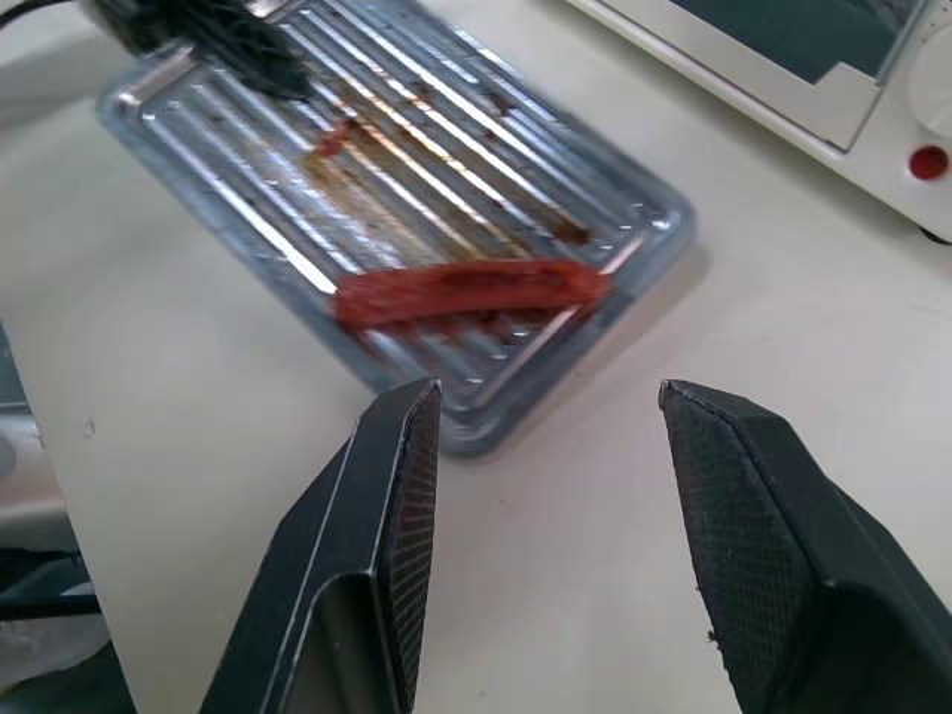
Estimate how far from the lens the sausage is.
Estimated at 22.9 cm.
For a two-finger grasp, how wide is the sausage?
It measures about 2.0 cm.
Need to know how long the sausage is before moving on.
Probably 11.0 cm.
